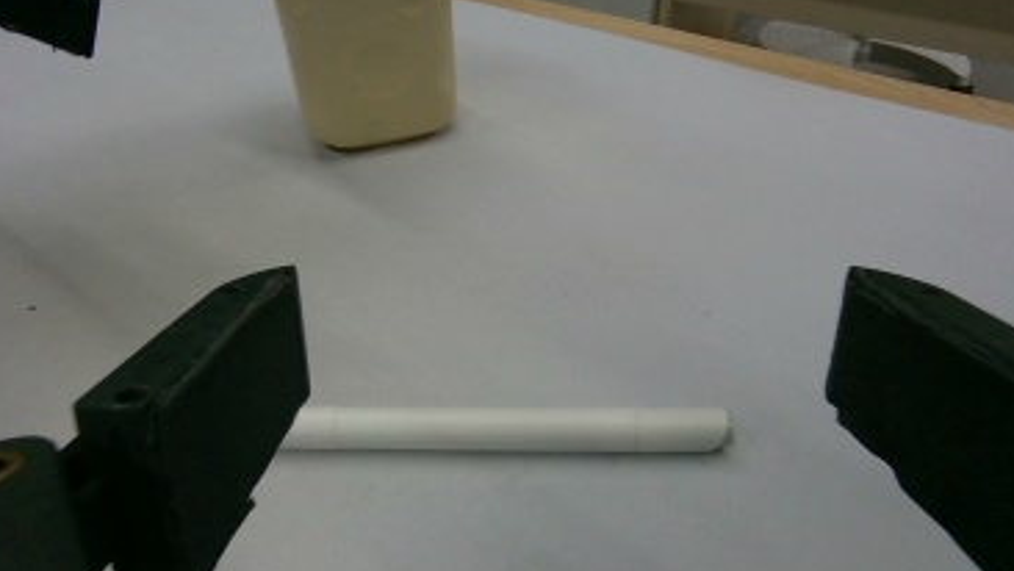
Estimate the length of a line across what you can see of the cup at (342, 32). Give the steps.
True size ≈ 7.8 cm
Edges: (284, 36), (450, 25)
Size in the image = √((450 − 284)² + (36 − 25)²) = 166 px
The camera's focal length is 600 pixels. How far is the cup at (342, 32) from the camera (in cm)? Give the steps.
Depth = focal length × true size / size in the image = 600 × 7.8 / 166 = 28.2 cm
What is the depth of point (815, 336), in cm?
21.6
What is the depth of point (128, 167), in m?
0.313
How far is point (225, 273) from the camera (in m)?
0.247
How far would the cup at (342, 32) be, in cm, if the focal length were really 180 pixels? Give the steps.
Depth = focal length × true size / size in the image = 180 × 7.8 / 166 = 8.5 cm
